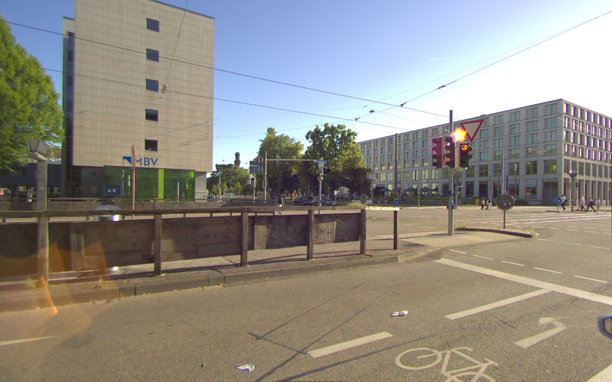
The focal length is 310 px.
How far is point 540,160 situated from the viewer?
7281cm

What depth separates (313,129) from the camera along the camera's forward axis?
213ft

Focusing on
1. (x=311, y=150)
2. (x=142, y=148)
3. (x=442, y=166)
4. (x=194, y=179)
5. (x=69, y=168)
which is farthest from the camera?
(x=311, y=150)

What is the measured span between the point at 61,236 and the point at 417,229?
11.5 metres

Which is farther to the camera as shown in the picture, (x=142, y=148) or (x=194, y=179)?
(x=194, y=179)

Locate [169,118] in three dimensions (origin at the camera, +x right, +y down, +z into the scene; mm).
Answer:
(-16198, -8378, 36690)

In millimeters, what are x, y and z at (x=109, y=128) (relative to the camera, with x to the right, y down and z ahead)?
(-21369, -6695, 33689)

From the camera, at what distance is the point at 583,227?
14538 millimetres

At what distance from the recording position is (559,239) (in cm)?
1059

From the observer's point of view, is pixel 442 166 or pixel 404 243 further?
pixel 442 166

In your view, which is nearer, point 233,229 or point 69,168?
point 233,229

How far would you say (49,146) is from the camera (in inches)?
1139

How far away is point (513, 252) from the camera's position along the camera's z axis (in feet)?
26.7

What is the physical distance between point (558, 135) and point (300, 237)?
85454 millimetres

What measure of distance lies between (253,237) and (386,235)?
6.12 meters

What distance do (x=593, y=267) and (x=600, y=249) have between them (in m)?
3.14

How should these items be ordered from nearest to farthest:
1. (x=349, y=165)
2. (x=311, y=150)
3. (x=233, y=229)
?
(x=233, y=229)
(x=349, y=165)
(x=311, y=150)

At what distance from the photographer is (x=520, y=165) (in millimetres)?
76313

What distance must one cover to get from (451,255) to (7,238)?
831 centimetres

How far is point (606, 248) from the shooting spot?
9.02 m

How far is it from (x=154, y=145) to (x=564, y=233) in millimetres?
41280

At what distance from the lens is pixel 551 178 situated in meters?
74.0

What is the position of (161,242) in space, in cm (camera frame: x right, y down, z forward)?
(-240, 77, 511)
